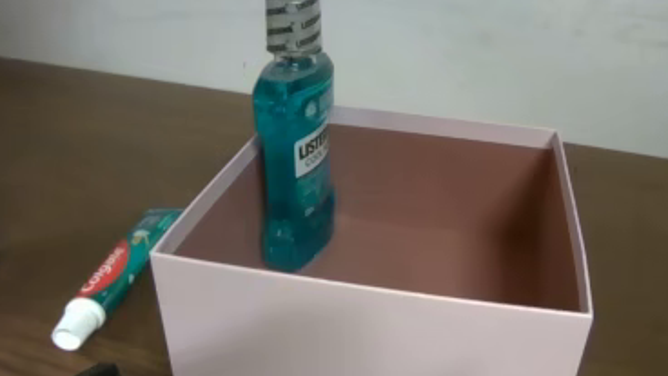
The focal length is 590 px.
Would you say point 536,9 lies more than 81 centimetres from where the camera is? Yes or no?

No

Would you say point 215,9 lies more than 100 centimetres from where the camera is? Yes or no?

No

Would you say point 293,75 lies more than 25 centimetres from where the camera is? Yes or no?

Yes

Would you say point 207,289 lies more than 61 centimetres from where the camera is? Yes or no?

No

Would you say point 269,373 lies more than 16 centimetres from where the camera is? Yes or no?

Yes

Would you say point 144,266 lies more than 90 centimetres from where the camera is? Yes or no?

No

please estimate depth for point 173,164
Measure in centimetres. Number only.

54.5

